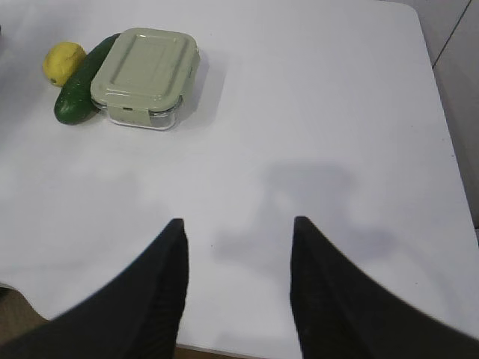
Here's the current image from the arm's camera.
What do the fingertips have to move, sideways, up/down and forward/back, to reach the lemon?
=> Roughly 21.0 cm left, 0.6 cm up and 38.8 cm forward.
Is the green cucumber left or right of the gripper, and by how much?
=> Roughly 18.6 cm left.
